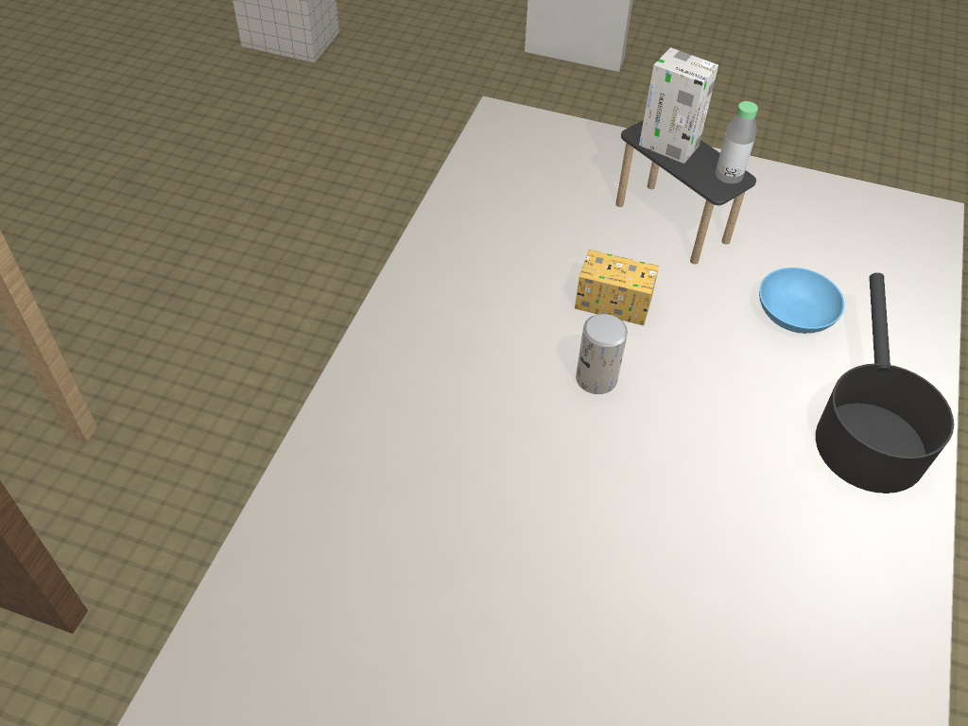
Which of these is closer to the viewer: the box @ (615,286) or point (183,301)? Answer in a sentence.
=> Comparing the box @ (615,286) and point (183,301), the smaller distance from the camera belongs to the box @ (615,286).
How far is the bottle @ (737,144) from where the picture was taken? Answer in a sentence.
=> In this image, the depth of the bottle @ (737,144) is roughly 5.0 ft.
Determine the distance from the bottle @ (737,144) to point (183,301). Answer in a sentence.
=> distance from the bottle @ (737,144) to point (183,301) is roughly 5.0 ft
Need depth of the bowl @ (801,300) from the camera. Answer in a sentence.
=> The range from the camera to the bowl @ (801,300) is 5.4 ft.
is the camera less than 3 ft away from the pot @ (883,418)
Answer yes or no.
=> No
Which is more close to camera, point (530,658) or point (652,270)? Answer in a sentence.
=> Of point (530,658) and point (652,270), the one in front from the camera's view is point (530,658).
What is the depth value of point (414,86)? Answer in a sentence.
=> The estimated depth of point (414,86) from the camera is 10.2 ft.
Is distance camera to point (963,444) smaller than 4 ft? Answer yes or no.
=> No
